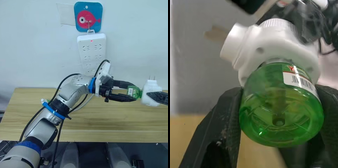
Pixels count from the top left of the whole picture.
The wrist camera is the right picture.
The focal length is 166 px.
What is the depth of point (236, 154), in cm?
7.3
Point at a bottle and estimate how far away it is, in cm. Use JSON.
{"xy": [279, 107], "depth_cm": 7.8}
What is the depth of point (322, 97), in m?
0.083
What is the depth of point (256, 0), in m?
0.177
